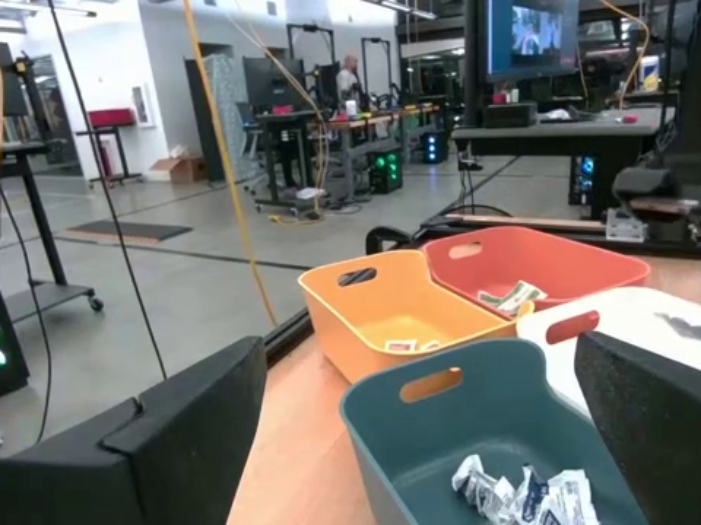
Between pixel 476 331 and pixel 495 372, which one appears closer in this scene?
pixel 495 372

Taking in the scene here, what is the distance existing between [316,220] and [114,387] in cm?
190.0

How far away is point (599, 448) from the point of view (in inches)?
10.54

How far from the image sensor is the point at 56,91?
439.1 cm

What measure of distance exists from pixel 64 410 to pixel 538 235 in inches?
65.85

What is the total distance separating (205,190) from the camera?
478.5 cm

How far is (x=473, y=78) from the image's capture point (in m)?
0.831

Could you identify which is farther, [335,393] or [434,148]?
[434,148]

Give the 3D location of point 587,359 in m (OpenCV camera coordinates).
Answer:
(0.051, 0.021, 0.099)

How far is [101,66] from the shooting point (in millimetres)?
4822

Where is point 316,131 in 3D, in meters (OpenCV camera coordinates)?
(-0.278, -1.075, 3.925)

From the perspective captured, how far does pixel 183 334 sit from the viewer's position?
199.3 centimetres

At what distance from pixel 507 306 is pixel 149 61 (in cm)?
508.5

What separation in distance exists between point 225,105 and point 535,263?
3.784 meters

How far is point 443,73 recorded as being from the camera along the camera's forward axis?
173.65 inches

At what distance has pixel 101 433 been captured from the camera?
0.213 feet

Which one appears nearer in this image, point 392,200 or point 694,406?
point 694,406

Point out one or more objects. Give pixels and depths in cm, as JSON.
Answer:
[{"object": "teal bin", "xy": [472, 423], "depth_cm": 33.3}]
